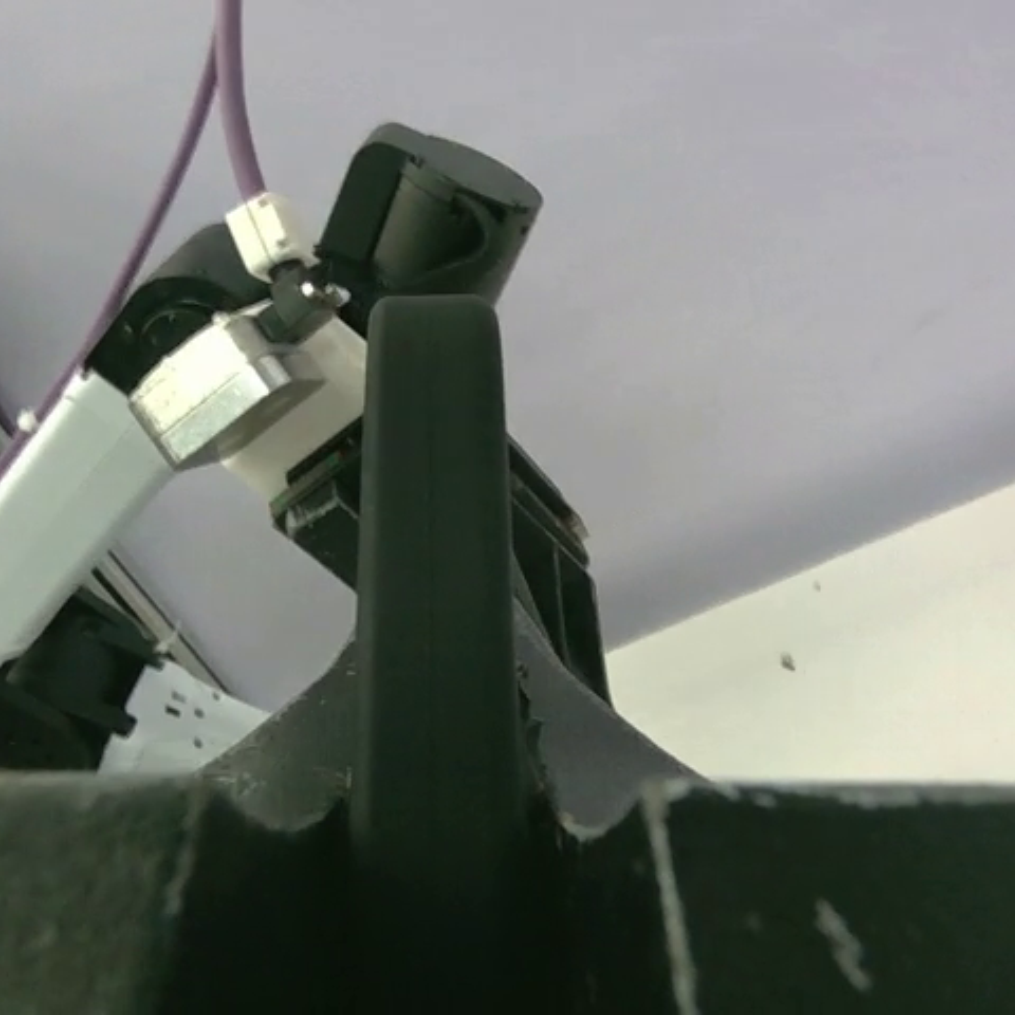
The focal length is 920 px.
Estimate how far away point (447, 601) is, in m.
0.079
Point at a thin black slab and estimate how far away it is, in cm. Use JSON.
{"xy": [432, 466], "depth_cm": 8.7}
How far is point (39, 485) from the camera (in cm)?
38.8
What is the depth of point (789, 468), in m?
0.792
